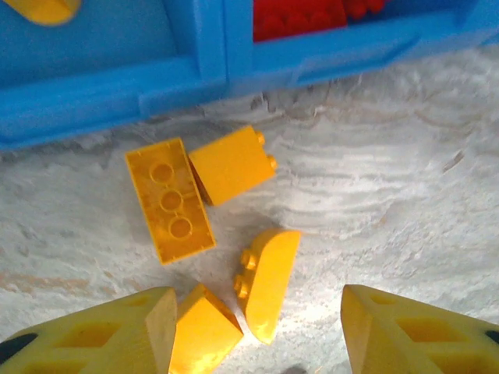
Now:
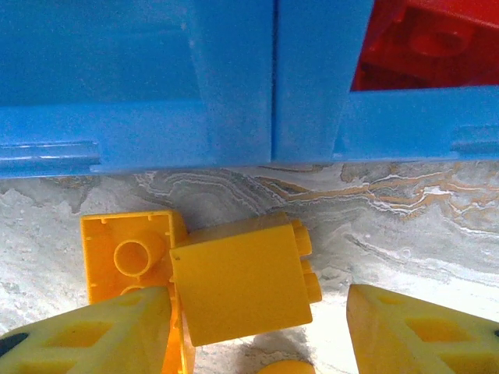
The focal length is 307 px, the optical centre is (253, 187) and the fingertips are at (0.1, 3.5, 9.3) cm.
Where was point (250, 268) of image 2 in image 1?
[236, 153]
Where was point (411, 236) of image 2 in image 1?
[315, 136]
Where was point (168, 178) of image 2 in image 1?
[164, 130]
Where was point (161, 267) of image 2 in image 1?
[181, 174]
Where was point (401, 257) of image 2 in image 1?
[314, 149]
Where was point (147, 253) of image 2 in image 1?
[171, 168]
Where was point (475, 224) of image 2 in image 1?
[346, 122]
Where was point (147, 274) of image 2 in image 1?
[173, 180]
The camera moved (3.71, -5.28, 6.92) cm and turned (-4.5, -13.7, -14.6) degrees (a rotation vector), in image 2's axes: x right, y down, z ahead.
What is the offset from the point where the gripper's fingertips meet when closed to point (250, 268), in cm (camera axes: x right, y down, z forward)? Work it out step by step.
Match in image 1: (236, 153)
Lens distortion: small
Corrected for the turn = (236, 153) rotated by (4.5, 13.7, 14.6) degrees = (322, 134)
Shift in y = 134 − 268 = -134 px
Pixels from centre = 134 − 187 = -53 px
Depth = (focal length × move down − pixels from centre × move ahead) / shift = (307 × (-5.28) − (-53) × 6.92) / (-134) = (-1620.96 − (-366.76)) / (-134) = -1254.2 / (-134) = 9.4 cm
Right of the camera = (x − centre x) × depth / focal length = (250 − 253) × 9.4 / 307 = -0.1 cm
Down from the camera = (y − centre y) × depth / focal length = (268 − 187) × 9.4 / 307 = 2.5 cm
Offset = (right, down, depth) − fingertips = (-0.1, 2.5, 9.4) − (0.1, 3.5, 9.3) = (-0.2, -1.0, 0.1) cm
Is that point where the fingertips would close? yes
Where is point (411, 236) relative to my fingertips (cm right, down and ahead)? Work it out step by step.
Match in image 1: (315, 136)
Lens distortion: small
Corrected for the turn = (315, 136) rotated by (4.5, 13.7, 14.6) degrees = (414, 135)
Shift in y = 135 − 236 = -101 px
Pixels from centre = 135 − 187 = -52 px
Depth = (focal length × move down − pixels from centre × move ahead) / shift = (307 × (-5.28) − (-52) × 6.92) / (-101) = (-1620.96 − (-359.84)) / (-101) = -1261.12 / (-101) = 12.5 cm
Right of the camera = (x − centre x) × depth / focal length = (411 − 253) × 12.5 / 307 = 6.4 cm
Down from the camera = (y − centre y) × depth / focal length = (236 − 187) × 12.5 / 307 = 2.0 cm
Offset = (right, down, depth) − fingertips = (6.4, 2.0, 12.5) − (0.1, 3.5, 9.3) = (6.3, -1.5, 3.2) cm
Is that point where the fingertips would close? no
